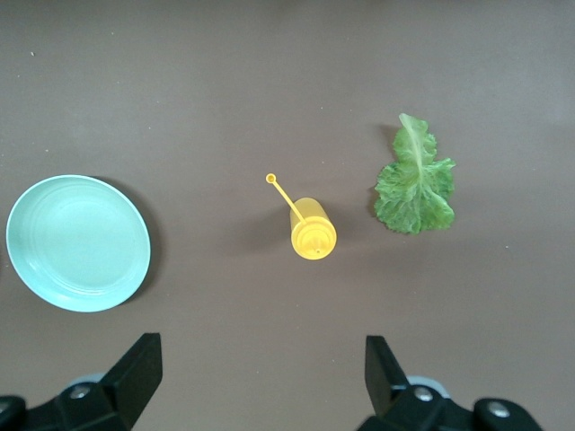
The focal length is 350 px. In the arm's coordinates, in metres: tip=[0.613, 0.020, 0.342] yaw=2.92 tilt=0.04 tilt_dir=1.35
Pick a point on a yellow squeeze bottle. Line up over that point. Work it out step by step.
Yellow squeeze bottle: at (314, 237)
Going straight down, the gripper lands at: (279, 220)
Offset right in the image ≈ 0.038 m
Offset up in the image ≈ 0.007 m (measured parallel to the ground, though from here the point appears below the landing spot)
Image right, in the arm's axes = (cos(yaw), sin(yaw)) = (cos(2.92), sin(2.92)) = (-0.976, 0.220)
Image up, in the arm's axes = (-sin(yaw), cos(yaw)) = (-0.220, -0.976)
Move = offset right * image right + offset up * image up = 0.038 * (-0.976, 0.220) + 0.007 * (-0.220, -0.976) = (-0.039, 0.002) m
Target = tip + move = (0.613, 0.020) + (-0.039, 0.002) = (0.574, 0.022) m
Length of the move = sqrt((-0.039)^2 + 0.002^2) = 0.039 m
Lined up before the move (within 0.02 m)? 0.039 >= 0.02, so no
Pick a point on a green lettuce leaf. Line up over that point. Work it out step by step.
Green lettuce leaf: at (414, 188)
Going straight down, the gripper lands at: (279, 220)
Offset right in the image ≈ 0.187 m
Offset up in the image ≈ 0.045 m
Image right, in the arm's axes = (cos(yaw), sin(yaw)) = (cos(2.92), sin(2.92)) = (-0.976, 0.220)
Image up, in the arm's axes = (-sin(yaw), cos(yaw)) = (-0.220, -0.976)
Move = offset right * image right + offset up * image up = 0.187 * (-0.976, 0.220) + 0.045 * (-0.220, -0.976) = (-0.192, -0.003) m
Target = tip + move = (0.613, 0.020) + (-0.192, -0.003) = (0.421, 0.017) m
Length of the move = sqrt((-0.192)^2 + (-0.003)^2) = 0.192 m
Lined up before the move (within 0.02 m)? 0.192 >= 0.02, so no
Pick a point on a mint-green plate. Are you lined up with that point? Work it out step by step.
Mint-green plate: at (78, 238)
Going straight down, the gripper lands at: (279, 220)
Offset right in the image ≈ -0.293 m
Offset up in the image ≈ -0.021 m
Image right, in the arm's axes = (cos(yaw), sin(yaw)) = (cos(2.92), sin(2.92)) = (-0.976, 0.220)
Image up, in the arm's axes = (-sin(yaw), cos(yaw)) = (-0.220, -0.976)
Move = offset right * image right + offset up * image up = -0.293 * (-0.976, 0.220) + (-0.021) * (-0.220, -0.976) = (0.291, -0.044) m
Target = tip + move = (0.613, 0.020) + (0.291, -0.044) = (0.904, -0.024) m
Length of the move = sqrt(0.291^2 + (-0.044)^2) = 0.294 m
Lined up (within 0.02 m)? 0.294 >= 0.02, so no
